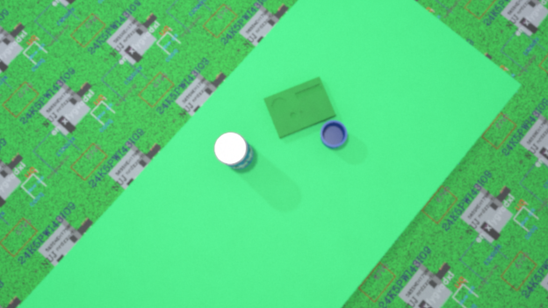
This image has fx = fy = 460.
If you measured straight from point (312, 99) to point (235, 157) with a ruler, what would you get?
9 inches.
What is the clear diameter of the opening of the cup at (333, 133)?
2 inches.
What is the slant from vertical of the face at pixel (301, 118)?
89 deg.
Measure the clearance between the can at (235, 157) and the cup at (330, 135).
6 inches.
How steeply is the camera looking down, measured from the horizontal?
83 deg.
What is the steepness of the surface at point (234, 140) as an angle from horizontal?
1 deg.
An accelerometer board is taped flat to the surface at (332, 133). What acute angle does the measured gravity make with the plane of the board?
90 deg.
